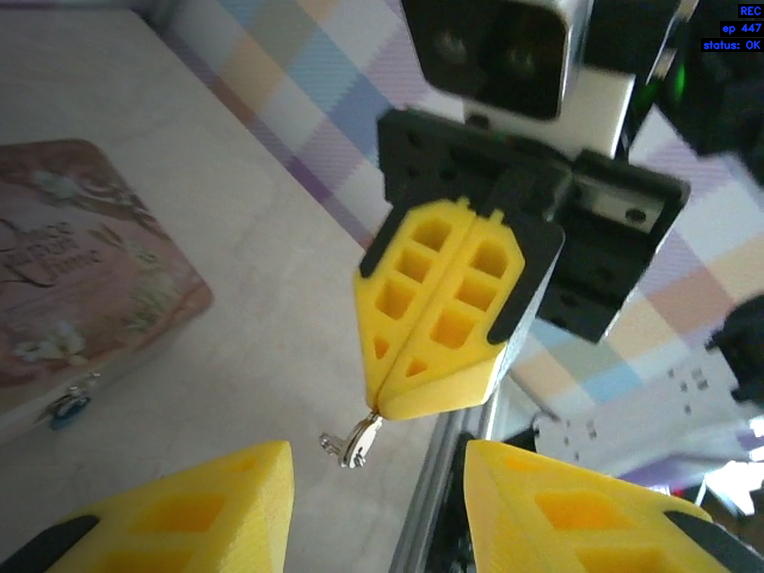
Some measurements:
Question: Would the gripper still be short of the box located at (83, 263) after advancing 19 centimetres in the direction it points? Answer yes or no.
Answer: Yes.

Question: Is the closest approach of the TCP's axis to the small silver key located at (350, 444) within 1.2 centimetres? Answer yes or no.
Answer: No.

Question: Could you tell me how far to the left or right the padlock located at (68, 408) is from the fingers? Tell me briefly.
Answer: Best guess: 20.7 centimetres left.

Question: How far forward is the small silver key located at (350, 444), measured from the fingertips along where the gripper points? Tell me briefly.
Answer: Something like 3.3 centimetres.

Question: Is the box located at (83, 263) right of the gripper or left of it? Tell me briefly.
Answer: Easy: left.

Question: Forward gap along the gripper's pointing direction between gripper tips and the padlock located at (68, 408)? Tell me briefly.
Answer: Approx. 17.7 centimetres.

